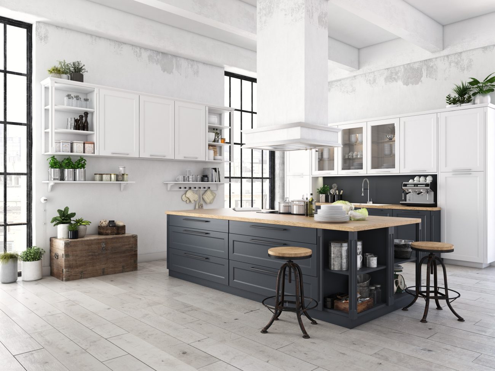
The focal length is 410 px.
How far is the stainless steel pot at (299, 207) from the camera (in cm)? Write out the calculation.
Edges: (290, 207), (306, 207)
Actual size ≈ 15.9 cm
Size in pixels = 306 - 290 = 16 px
Depth = focal length * actual size / size in pixels = 410 * 15.9 / 16 = 407.4 cm
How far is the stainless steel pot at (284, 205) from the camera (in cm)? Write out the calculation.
Edges: (286, 199), (286, 213)
Actual size ≈ 15.9 cm
Size in pixels = 213 - 199 = 14 px
Depth = focal length * actual size / size in pixels = 410 * 15.9 / 14 = 465.6 cm
